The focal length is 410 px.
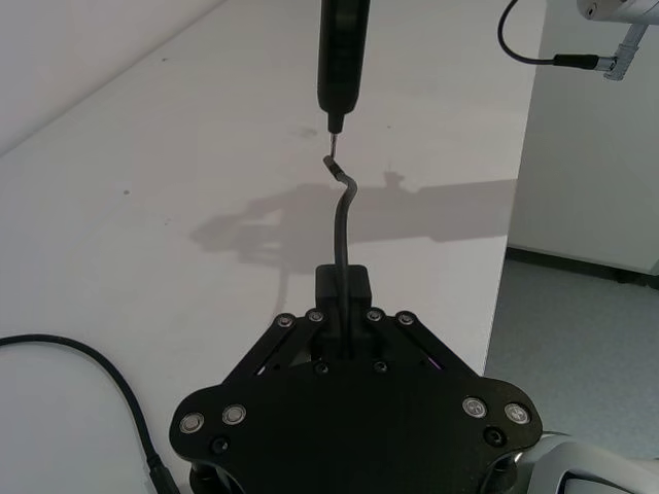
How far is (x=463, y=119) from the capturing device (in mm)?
418

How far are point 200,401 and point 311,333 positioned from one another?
1.86 inches

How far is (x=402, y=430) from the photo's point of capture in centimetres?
9.6

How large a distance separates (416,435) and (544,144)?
3.380 feet

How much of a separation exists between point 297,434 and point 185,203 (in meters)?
0.306

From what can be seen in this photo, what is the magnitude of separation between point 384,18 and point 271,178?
0.394 metres

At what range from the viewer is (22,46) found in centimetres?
43.4

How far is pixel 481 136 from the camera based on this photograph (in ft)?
1.304

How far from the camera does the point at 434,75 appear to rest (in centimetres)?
48.3

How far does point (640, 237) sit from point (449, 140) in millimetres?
924

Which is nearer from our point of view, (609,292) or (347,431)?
(347,431)

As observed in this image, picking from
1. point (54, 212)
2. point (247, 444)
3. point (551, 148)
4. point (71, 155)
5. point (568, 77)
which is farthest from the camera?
point (551, 148)

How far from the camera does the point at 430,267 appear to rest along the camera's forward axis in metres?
0.297

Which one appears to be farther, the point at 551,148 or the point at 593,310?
the point at 593,310

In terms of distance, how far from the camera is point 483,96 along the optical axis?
44.6 centimetres

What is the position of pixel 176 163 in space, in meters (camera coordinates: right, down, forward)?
(-0.153, -0.088, 0.403)

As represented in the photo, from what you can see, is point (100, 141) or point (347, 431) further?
point (100, 141)

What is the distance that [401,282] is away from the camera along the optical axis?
290 mm

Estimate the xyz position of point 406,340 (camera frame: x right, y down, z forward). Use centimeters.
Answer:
(2.6, 3.0, 13.8)

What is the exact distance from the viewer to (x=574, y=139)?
916mm

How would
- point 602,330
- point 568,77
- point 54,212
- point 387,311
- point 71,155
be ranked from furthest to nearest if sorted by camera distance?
point 602,330, point 568,77, point 71,155, point 54,212, point 387,311

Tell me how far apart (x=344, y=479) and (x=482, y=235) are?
0.859ft

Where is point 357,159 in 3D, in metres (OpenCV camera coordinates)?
(0.026, -0.088, 0.386)
